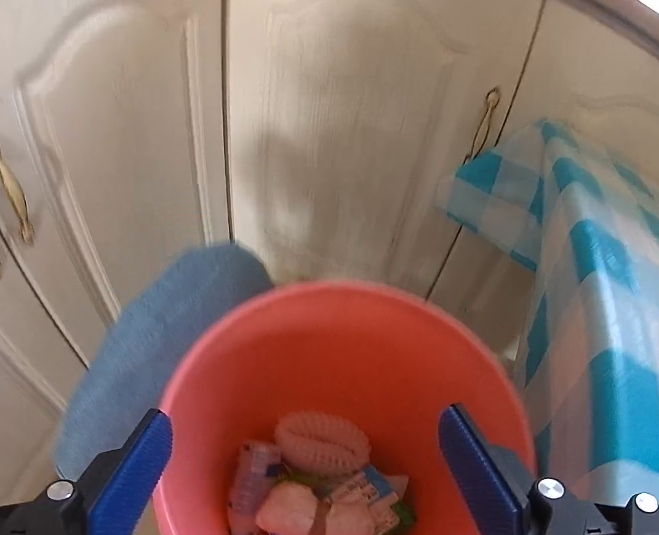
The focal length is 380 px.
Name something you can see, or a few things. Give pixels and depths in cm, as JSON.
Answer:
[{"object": "cream cabinet doors", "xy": [94, 124], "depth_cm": 34.6}, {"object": "blue mat", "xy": [162, 352], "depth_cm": 23.9}]

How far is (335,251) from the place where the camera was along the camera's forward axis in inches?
28.21

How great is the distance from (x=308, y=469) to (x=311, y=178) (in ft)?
1.497

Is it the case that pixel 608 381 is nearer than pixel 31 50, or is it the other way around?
pixel 608 381

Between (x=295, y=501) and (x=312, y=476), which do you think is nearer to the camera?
(x=295, y=501)

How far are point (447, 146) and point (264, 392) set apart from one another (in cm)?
40.8

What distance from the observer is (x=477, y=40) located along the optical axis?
1.257 ft

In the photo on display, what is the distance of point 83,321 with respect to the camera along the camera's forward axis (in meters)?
0.434

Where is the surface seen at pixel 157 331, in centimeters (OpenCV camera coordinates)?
(-11.9, 4.2, 24.0)

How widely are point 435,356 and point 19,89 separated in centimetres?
42.6

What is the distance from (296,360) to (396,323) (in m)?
0.079

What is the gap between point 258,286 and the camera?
0.334 metres

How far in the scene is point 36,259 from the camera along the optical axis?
328mm

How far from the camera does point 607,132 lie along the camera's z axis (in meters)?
0.377

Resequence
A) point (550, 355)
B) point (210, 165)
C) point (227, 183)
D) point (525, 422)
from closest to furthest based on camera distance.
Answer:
1. point (525, 422)
2. point (550, 355)
3. point (210, 165)
4. point (227, 183)

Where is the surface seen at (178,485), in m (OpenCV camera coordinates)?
(-0.077, 0.111, 0.159)

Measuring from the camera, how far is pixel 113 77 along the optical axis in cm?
34.3

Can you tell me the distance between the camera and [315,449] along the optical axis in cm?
33.1
